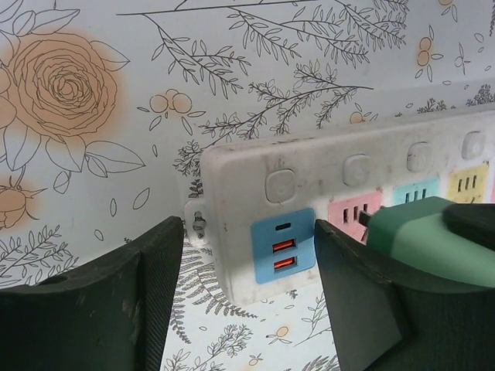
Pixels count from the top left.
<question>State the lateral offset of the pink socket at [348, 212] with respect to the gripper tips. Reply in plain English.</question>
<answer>Around 52 millimetres right.</answer>
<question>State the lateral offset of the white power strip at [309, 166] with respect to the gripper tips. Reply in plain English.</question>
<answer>Around 29 millimetres right.</answer>
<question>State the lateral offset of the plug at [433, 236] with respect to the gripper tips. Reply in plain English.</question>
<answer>Around 60 millimetres right.</answer>
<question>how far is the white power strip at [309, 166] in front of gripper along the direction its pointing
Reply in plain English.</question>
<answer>The white power strip at [309, 166] is 16 millimetres ahead.</answer>
